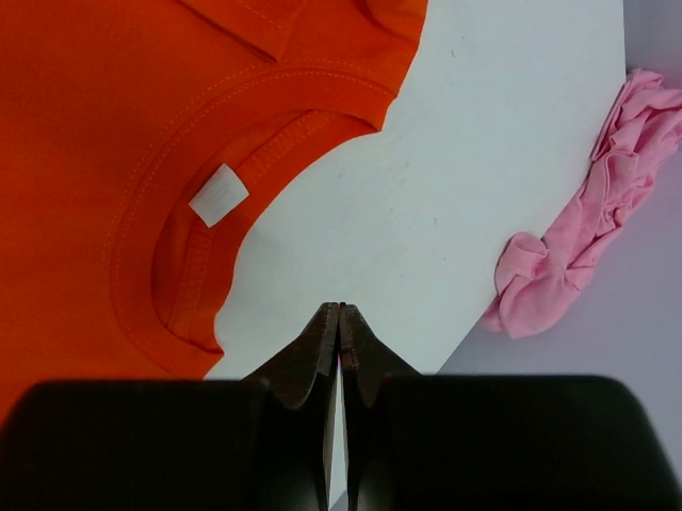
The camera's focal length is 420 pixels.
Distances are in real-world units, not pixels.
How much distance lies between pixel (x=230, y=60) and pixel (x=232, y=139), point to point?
1.4 in.
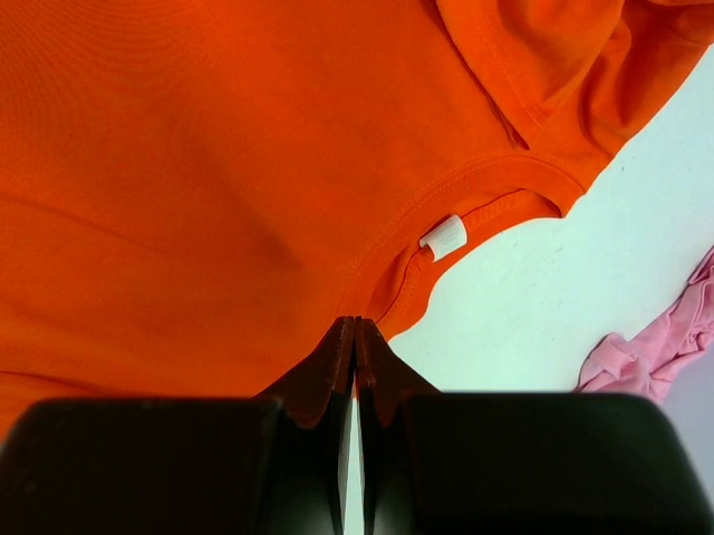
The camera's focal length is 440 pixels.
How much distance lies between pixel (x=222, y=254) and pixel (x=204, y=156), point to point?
1.8 in.
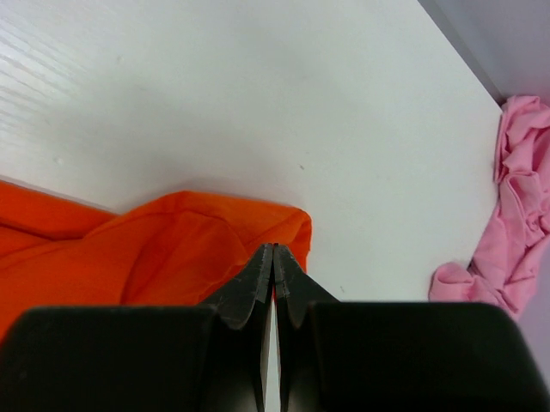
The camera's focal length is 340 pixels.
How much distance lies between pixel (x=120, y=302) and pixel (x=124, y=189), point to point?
2.5 in.
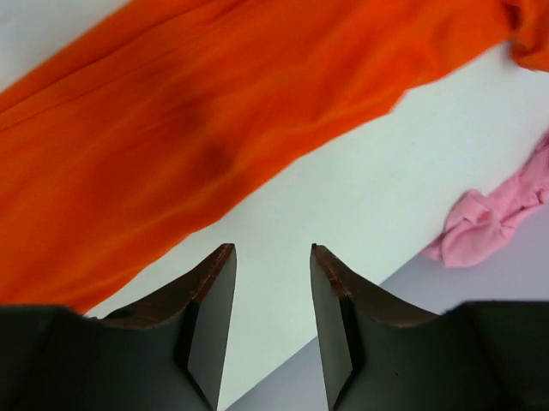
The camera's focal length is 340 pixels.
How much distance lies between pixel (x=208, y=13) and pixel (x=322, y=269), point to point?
5.3 in.
